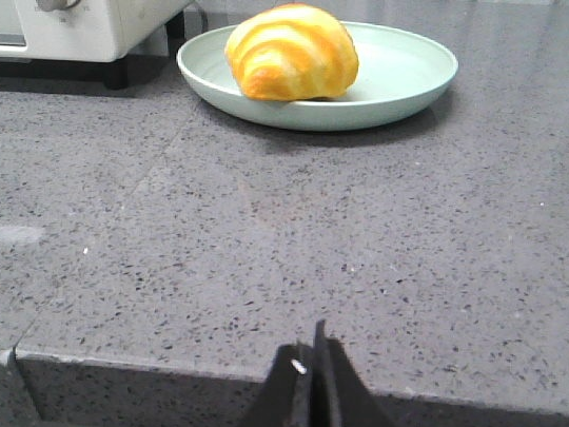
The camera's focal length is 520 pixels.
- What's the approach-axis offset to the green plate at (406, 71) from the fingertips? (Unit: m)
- about 0.327 metres
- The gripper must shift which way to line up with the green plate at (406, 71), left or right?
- right
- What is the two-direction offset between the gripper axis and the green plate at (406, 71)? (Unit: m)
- 0.076 metres to the right / 0.052 metres up
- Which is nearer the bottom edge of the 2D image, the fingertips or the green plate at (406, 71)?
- the fingertips
